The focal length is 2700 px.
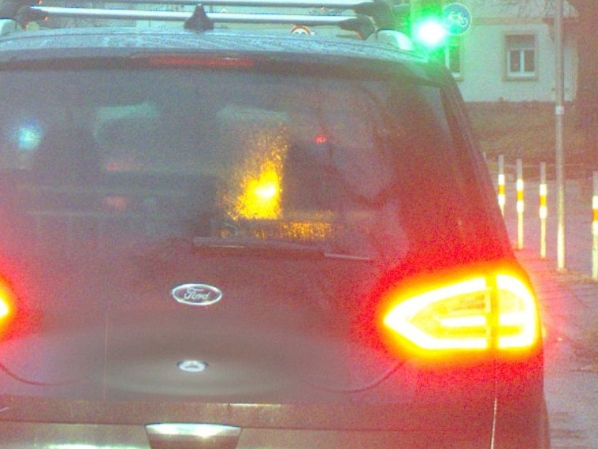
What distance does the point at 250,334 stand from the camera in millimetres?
6129

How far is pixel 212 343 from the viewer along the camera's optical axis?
6147mm

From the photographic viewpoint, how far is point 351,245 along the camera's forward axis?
6163mm

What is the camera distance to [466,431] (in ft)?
20.3

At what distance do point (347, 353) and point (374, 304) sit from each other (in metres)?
0.15

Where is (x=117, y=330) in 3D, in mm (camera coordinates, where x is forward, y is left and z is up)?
(6165, 415, -239)

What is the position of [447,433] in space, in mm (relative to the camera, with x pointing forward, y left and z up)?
(6174, -337, -470)

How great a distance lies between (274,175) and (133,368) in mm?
542

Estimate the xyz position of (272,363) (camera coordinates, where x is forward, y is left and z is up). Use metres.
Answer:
(6.16, 0.06, -0.31)

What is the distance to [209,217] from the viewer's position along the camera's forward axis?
20.1 ft

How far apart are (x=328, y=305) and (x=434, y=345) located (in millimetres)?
271

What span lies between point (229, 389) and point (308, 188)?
489mm

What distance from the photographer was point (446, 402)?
6.19 m

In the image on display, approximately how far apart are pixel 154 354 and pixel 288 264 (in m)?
0.37

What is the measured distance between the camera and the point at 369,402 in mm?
6150

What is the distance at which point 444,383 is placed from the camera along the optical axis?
6206 mm

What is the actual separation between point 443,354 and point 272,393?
43cm

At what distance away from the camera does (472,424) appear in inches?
243
